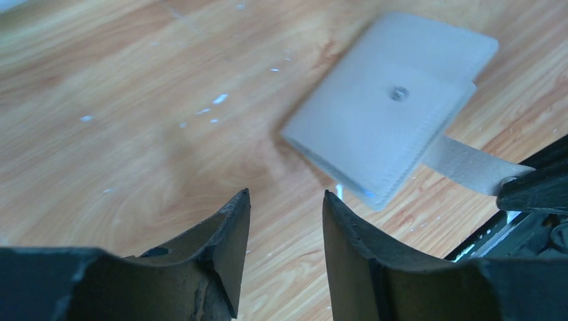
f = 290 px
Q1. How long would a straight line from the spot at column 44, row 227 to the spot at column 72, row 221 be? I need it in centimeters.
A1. My estimate is 1.3 centimetres.

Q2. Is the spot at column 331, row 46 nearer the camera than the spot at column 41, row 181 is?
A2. nope

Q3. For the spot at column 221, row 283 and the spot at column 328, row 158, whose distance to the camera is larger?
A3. Farther: the spot at column 328, row 158

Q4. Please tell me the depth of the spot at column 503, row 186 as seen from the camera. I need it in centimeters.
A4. Roughly 14.5 centimetres from the viewpoint.

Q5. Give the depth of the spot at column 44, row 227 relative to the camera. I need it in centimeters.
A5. About 15.2 centimetres from the camera.

